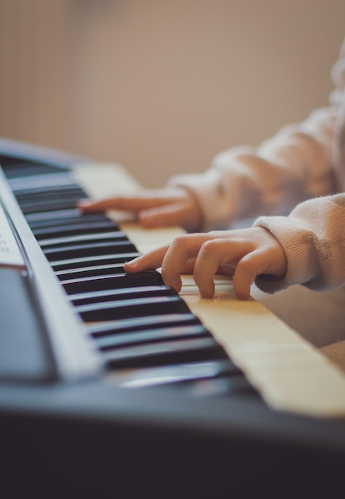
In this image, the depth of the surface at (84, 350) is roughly 26.2 inches.
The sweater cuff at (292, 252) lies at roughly 33.7 inches from the camera.
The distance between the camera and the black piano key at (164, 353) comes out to 28.6 inches.
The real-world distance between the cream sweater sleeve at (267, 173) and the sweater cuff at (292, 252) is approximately 13.2 inches.
